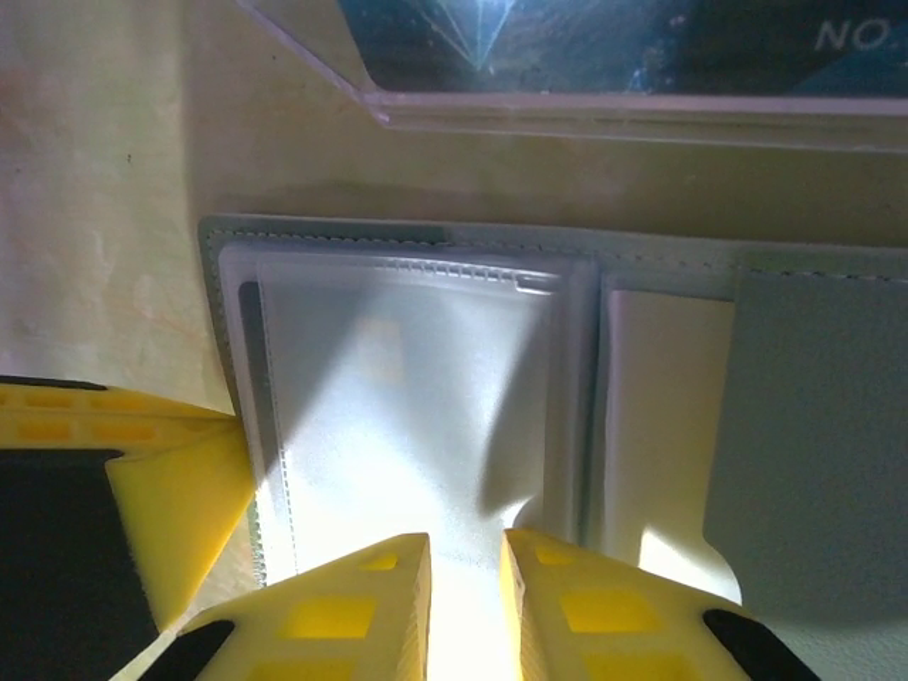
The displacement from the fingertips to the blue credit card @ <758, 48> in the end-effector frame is 2.9 cm to the right, 7.6 cm up and 0.5 cm back.
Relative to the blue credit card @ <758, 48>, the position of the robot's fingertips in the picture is lower.
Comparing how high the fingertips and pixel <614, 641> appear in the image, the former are higher.
